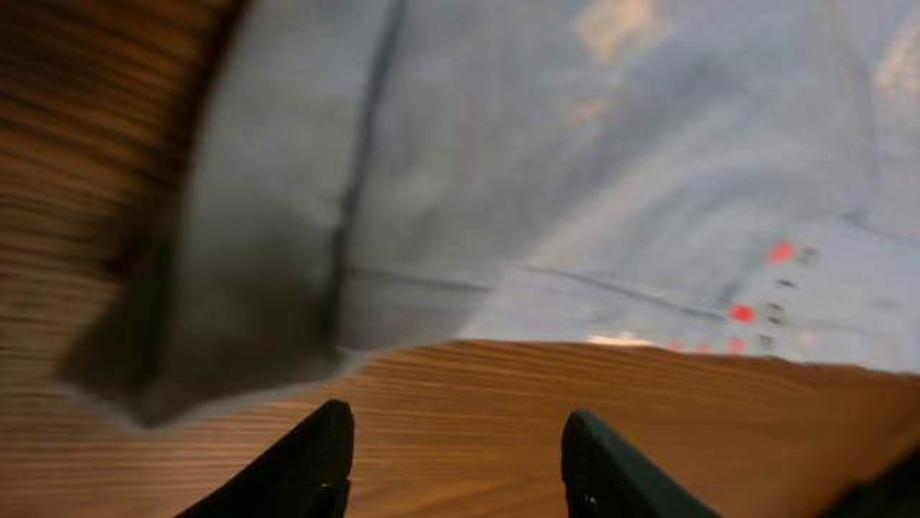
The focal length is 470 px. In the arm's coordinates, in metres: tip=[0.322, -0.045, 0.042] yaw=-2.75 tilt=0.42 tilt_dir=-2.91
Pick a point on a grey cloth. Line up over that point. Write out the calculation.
Grey cloth: pixel (503, 170)
Spot straight below the gripper: (383, 288)
Offset right in the image ≈ 0.038 m
Offset up in the image ≈ 0.032 m
Image right, in the arm's axes = (cos(yaw), sin(yaw)) = (cos(-2.75), sin(-2.75)) = (-0.924, -0.382)
Image up, in the arm's axes = (-sin(yaw), cos(yaw)) = (0.382, -0.924)
Move = offset right · image right + offset up · image up = 0.038 · (-0.924, -0.382) + 0.032 · (0.382, -0.924) = (-0.023, -0.044) m
Goal = tip + move = (0.322, -0.045) + (-0.023, -0.044) = (0.299, -0.089) m
Distance to move = √((-0.023)² + (-0.044)²) = 0.050 m
Lined up already (within 0.02 m)? 0.050 ≥ 0.02, so no
